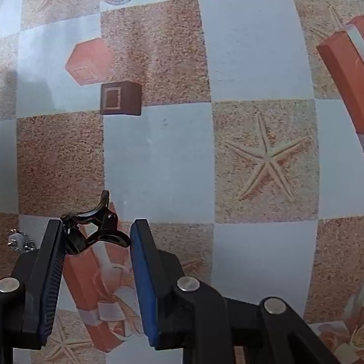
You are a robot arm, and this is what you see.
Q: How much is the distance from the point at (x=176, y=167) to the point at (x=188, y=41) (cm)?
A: 7.4 cm
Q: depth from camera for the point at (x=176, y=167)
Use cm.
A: 16.5 cm
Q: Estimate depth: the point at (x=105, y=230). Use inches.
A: 4.6 in
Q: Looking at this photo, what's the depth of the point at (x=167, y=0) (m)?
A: 0.158 m
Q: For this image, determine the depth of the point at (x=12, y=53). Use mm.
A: 170 mm
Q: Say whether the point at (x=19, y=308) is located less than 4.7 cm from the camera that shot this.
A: no
